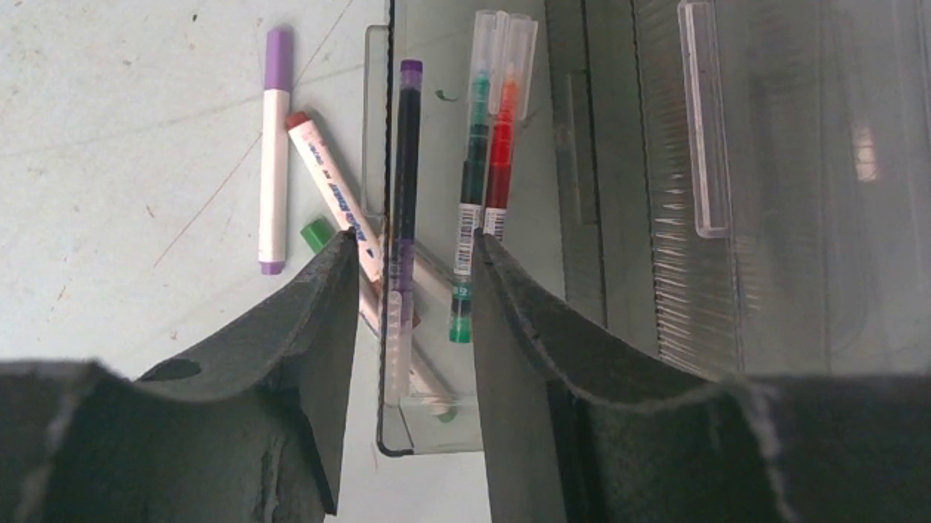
The distance from the fingertips to the purple-capped pen near (x=278, y=79) is 0.195 meters.
Laterally, the teal pen near (x=491, y=19) lies away from the gripper tips by 0.032 meters to the right.
The gripper's remaining advance to be level with the teal pen near (x=491, y=19) is 0.141 meters.
